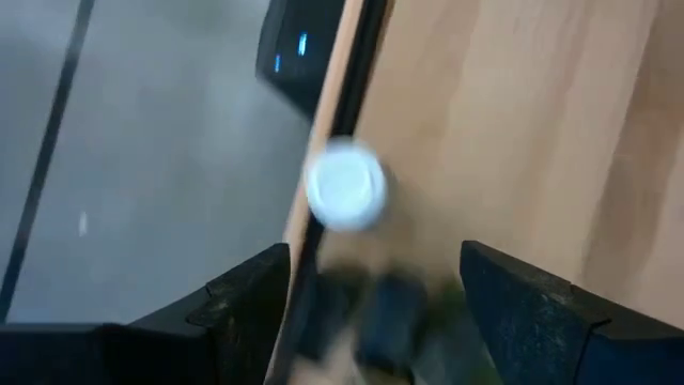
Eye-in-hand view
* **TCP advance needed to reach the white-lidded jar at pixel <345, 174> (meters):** 0.084
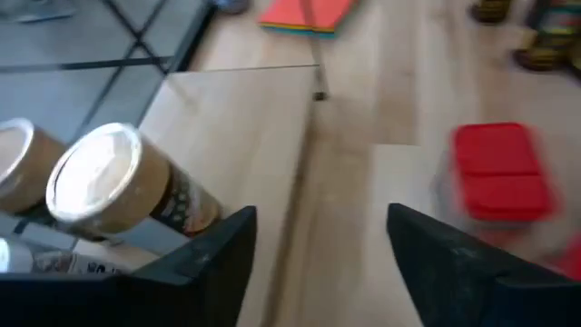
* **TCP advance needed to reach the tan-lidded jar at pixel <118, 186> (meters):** 0.040
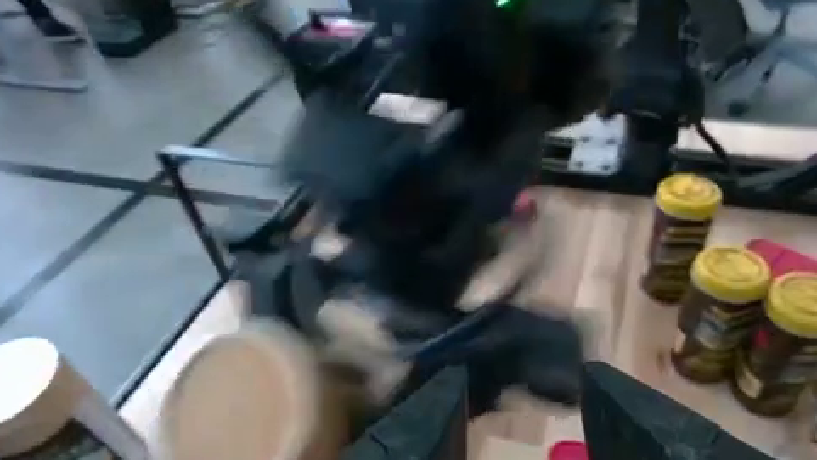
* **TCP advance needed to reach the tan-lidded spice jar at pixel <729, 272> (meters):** 0.256
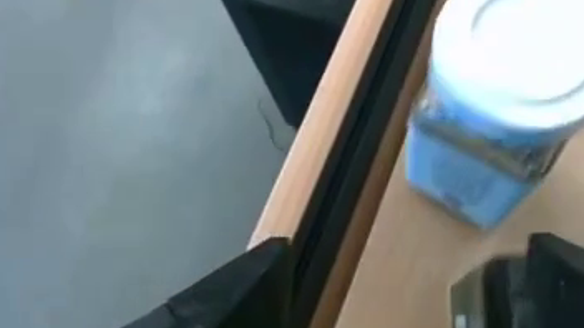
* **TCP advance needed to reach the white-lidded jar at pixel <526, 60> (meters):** 0.024
